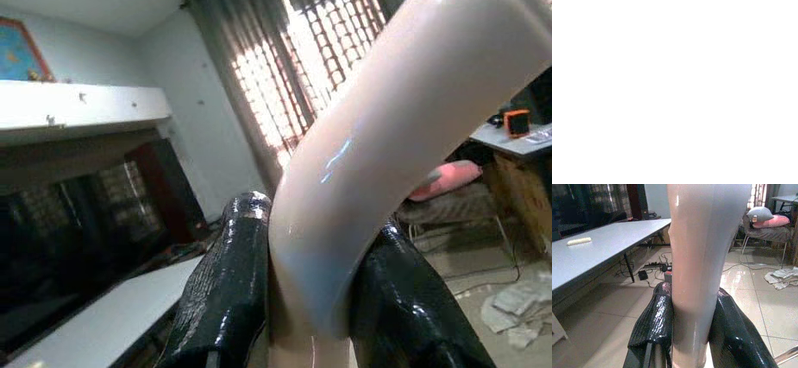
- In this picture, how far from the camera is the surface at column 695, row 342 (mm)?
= 79
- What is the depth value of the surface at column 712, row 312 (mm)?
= 71
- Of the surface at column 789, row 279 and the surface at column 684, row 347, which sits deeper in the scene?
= surface at column 789, row 279
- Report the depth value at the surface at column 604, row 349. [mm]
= 960
